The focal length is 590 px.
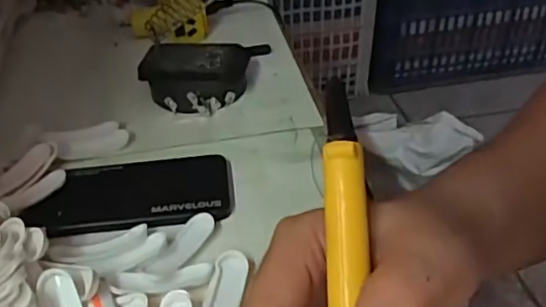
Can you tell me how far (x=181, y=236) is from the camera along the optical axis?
1.411 ft

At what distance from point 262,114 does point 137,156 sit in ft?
0.411

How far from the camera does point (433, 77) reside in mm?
1751

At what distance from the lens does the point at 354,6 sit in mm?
1544

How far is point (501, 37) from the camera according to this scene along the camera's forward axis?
1.736m

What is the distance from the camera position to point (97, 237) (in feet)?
1.430

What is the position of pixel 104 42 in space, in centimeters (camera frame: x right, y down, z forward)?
(-20.7, -13.7, 71.5)

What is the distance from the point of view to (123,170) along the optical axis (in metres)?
0.493

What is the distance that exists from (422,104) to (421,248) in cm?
162.7

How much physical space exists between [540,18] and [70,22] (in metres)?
1.440

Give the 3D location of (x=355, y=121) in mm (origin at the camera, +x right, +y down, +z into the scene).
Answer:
(129, -51, 942)

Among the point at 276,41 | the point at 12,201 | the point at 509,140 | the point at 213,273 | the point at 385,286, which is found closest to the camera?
the point at 385,286

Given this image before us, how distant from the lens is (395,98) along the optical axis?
1755 mm

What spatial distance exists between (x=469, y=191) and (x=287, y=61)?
1.239 ft

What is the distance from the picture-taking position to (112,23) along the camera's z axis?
2.418 ft

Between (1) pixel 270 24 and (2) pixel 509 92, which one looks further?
(2) pixel 509 92

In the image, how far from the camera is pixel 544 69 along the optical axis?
1837 millimetres

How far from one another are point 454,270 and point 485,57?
5.534 feet

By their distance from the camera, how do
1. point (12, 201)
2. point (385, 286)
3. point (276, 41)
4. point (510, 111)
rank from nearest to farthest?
point (385, 286) < point (12, 201) < point (276, 41) < point (510, 111)

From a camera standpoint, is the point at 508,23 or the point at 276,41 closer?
the point at 276,41

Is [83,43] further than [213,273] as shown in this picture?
Yes

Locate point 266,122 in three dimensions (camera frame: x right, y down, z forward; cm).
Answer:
(-0.6, -2.9, 55.2)

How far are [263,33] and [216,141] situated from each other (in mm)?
187
